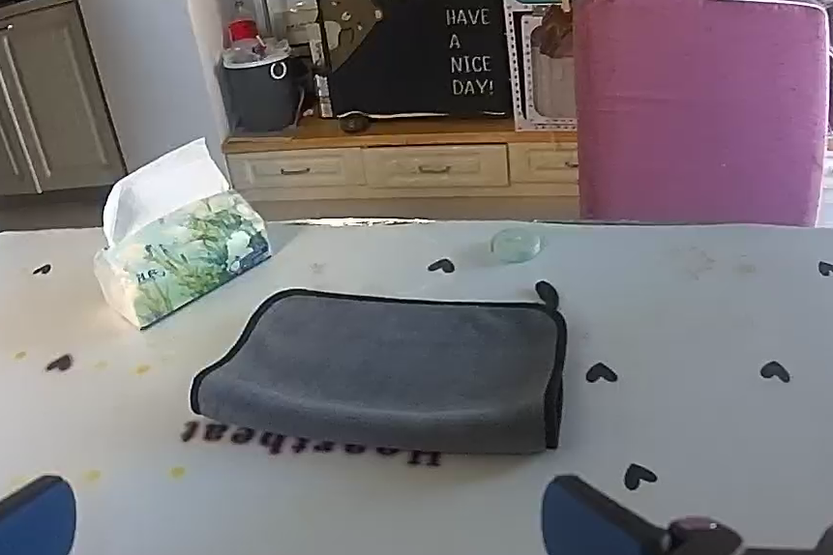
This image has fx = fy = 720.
Suppose the length of the chalkboard at (435,58) minus the length of the floral tissue pack came out above zero. Must something have gone wrong?
no
If the floral tissue pack and the chalkboard at (435,58) were each packed in a box cut exactly to size, which box would the floral tissue pack go into, the smaller box or the bigger box?
the smaller box
